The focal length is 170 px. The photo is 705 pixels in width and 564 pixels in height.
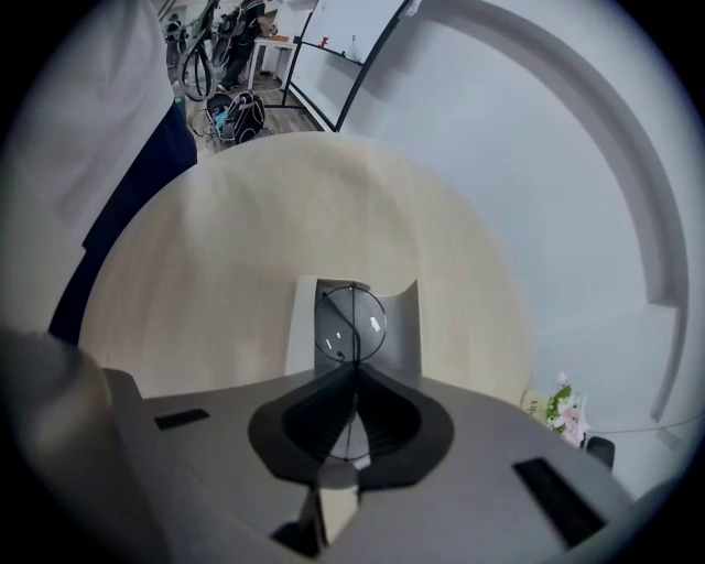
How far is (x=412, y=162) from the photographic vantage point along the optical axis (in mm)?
315

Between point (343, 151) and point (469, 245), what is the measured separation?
298 mm

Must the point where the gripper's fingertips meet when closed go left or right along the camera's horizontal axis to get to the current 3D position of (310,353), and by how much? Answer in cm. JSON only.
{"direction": "left", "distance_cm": 2.3}

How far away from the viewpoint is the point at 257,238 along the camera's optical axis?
0.429 ft

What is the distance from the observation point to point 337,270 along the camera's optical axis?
0.509ft

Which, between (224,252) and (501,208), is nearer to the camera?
(224,252)

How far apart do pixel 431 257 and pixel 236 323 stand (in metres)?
0.24

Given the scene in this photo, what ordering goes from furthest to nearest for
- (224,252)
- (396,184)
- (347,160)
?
(396,184) → (347,160) → (224,252)

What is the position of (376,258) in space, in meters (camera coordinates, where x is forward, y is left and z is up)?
(0.179, -0.023, 0.026)

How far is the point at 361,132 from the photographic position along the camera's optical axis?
1.00m

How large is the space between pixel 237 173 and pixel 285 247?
0.353 feet

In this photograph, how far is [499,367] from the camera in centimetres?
23.7

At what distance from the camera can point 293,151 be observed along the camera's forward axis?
17.9cm

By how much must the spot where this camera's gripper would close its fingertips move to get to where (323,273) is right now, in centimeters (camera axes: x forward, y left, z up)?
(4.1, 2.1, 6.0)

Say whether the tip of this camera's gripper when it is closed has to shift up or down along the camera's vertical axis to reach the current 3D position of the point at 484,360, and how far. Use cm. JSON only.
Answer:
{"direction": "down", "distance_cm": 7.6}

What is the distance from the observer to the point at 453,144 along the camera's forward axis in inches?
24.24

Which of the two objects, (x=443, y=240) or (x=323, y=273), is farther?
(x=443, y=240)

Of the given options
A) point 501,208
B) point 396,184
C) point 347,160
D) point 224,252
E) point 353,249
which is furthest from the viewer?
point 501,208

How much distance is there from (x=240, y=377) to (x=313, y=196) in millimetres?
181

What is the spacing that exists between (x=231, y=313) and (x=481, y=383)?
33.6 centimetres

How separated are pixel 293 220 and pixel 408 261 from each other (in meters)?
0.14

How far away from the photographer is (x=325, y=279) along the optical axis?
0.460 feet

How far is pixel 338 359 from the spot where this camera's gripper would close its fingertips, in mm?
34

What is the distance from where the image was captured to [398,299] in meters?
0.17

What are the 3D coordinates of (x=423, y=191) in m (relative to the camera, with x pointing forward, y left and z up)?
(0.284, -0.132, 0.175)

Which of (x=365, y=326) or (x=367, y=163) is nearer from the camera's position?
(x=365, y=326)

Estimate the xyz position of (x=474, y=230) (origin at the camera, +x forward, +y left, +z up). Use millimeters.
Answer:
(343, -288, 123)
